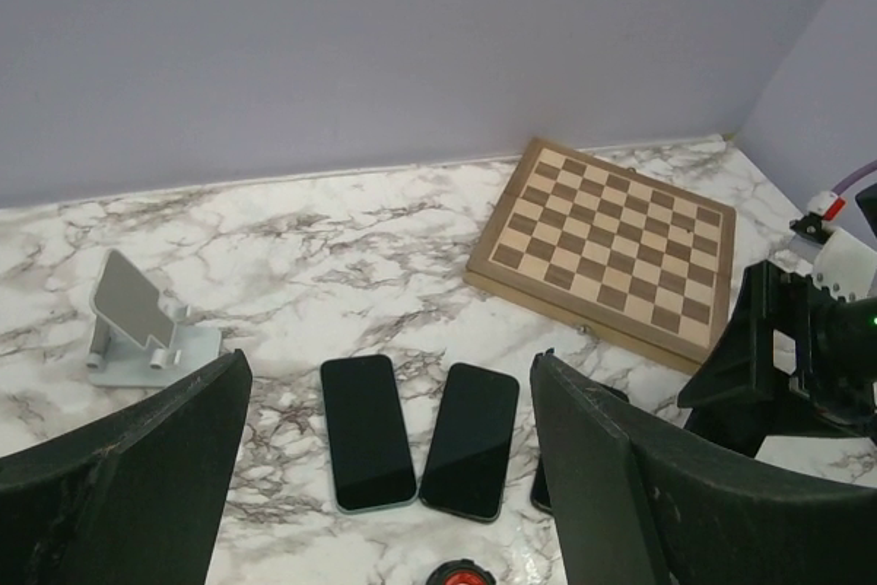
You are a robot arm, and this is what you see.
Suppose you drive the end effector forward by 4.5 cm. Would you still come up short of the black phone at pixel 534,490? Yes
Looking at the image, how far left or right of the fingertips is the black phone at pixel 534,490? Around 11.2 cm to the right.
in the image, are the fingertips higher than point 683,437 Yes.
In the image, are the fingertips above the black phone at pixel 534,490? Yes.
